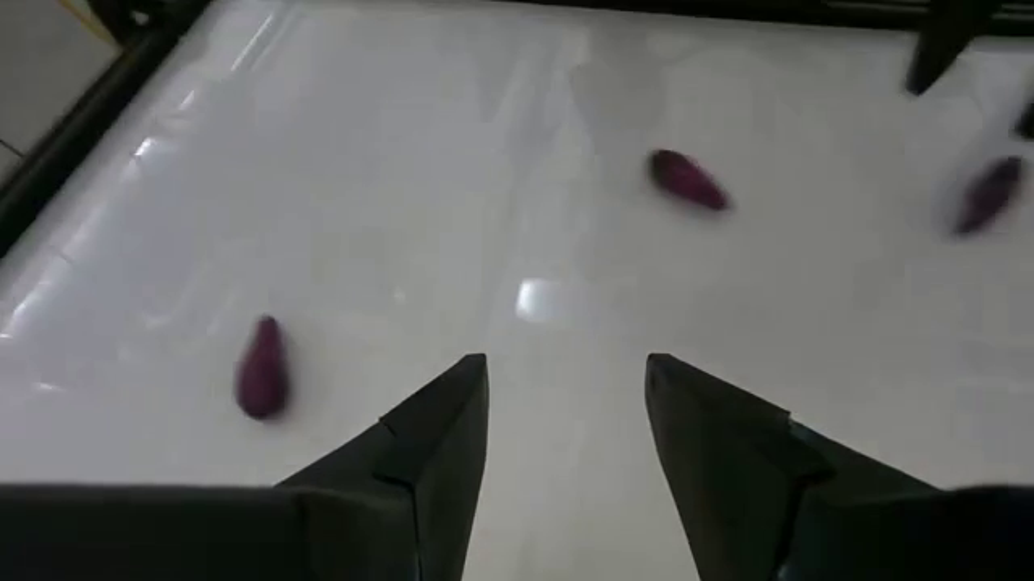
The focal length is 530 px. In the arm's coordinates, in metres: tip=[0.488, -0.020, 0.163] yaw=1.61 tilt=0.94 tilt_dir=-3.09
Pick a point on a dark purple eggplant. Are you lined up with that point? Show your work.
Dark purple eggplant: pixel (264, 381)
Spot straight below the gripper: (550, 527)
Offset right in the image ≈ -0.144 m
Offset up in the image ≈ 0.066 m
Image right, in the arm's axes = (cos(yaw), sin(yaw)) = (cos(1.61), sin(1.61)) = (-0.039, 0.999)
Image up, in the arm's axes = (-sin(yaw), cos(yaw)) = (-0.999, -0.039)
Move = offset right · image right + offset up · image up = -0.144 · (-0.039, 0.999) + 0.066 · (-0.999, -0.039) = (-0.060, -0.146) m
New position = tip + move = (0.488, -0.020) + (-0.060, -0.146) = (0.428, -0.166) m
Length of the move = √((-0.060)² + (-0.146)²) = 0.158 m
Lined up (within 0.02 m)? 0.158 ≥ 0.02, so no
